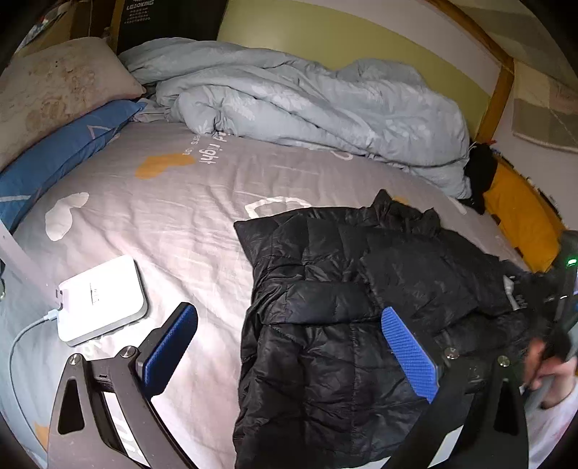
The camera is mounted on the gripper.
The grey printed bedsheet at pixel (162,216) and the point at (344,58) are 93 cm apart.
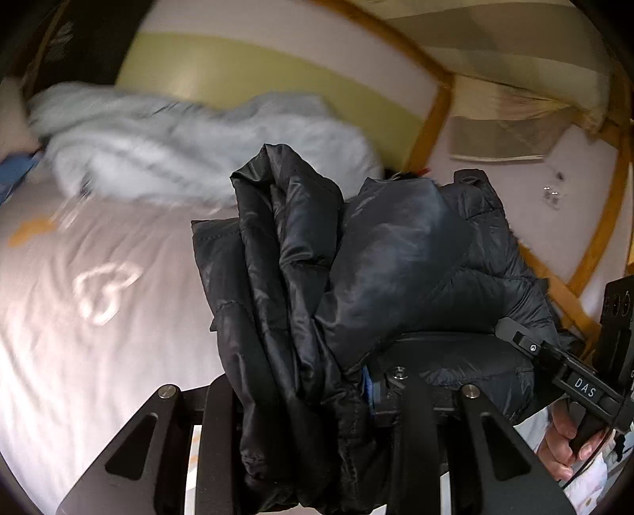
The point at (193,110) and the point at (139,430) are 82 cm apart.
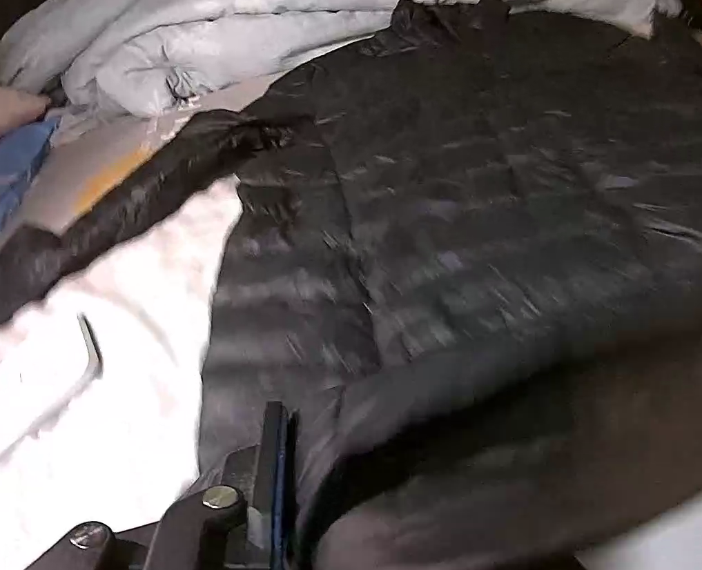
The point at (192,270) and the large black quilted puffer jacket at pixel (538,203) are 25 cm apart.
